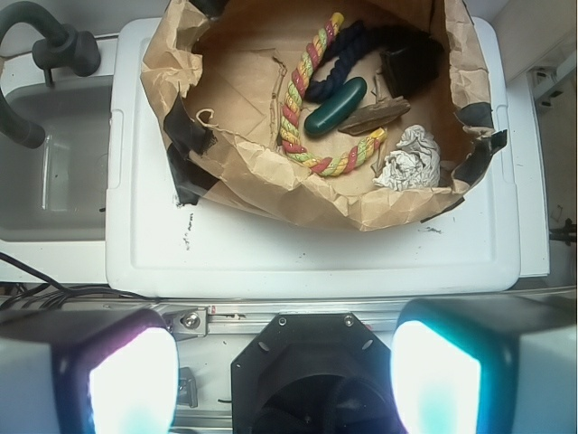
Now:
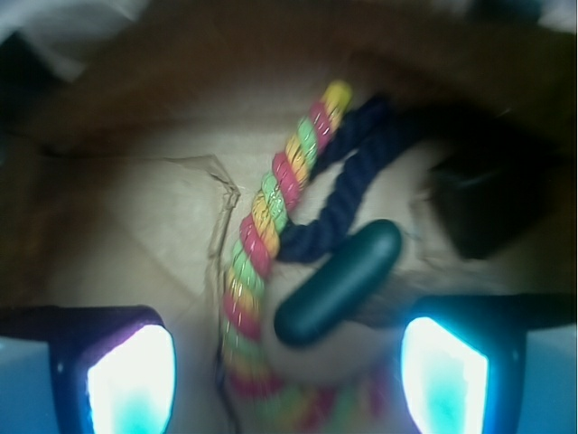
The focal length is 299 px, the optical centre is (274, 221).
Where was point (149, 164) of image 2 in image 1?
[241, 53]
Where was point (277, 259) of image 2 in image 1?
[306, 96]
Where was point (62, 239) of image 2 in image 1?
[195, 89]
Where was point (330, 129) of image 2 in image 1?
[333, 33]
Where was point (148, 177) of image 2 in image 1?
[240, 60]
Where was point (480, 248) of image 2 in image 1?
[402, 89]
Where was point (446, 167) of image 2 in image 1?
[385, 50]
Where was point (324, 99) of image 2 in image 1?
[331, 19]
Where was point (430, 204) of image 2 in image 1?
[381, 76]
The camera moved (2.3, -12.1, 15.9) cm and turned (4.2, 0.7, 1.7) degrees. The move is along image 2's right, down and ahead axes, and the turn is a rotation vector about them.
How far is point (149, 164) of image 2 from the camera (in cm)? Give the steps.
Match in image 1: (241, 53)
Lens distortion: small
Corrected for the turn = (241, 53) rotated by (-4.2, -0.7, -1.7) degrees = (234, 82)
Shift in x = 234 - 149 = 85 px
Pixels from centre = 234 - 274 = -40 px
Depth = (focal length * move right - pixels from centre * move ahead) / shift = (299 * 2.3 - (-40) * 15.9) / 85 = (687.7 - (-636)) / 85 = 1323.7 / 85 = 15.6 cm
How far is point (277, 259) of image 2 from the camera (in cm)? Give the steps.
Match in image 1: (306, 96)
Lens distortion: small
Corrected for the turn = (306, 96) rotated by (-4.2, -0.7, -1.7) degrees = (298, 120)
Shift in y = 120 - 259 = -139 px
Pixels from centre = 120 - 221 = -101 px
Depth = (focal length * move down - pixels from centre * move ahead) / shift = (299 * (-12.1) - (-101) * 15.9) / (-139) = (-3617.9 - (-1605.9)) / (-139) = -2012 / (-139) = 14.5 cm
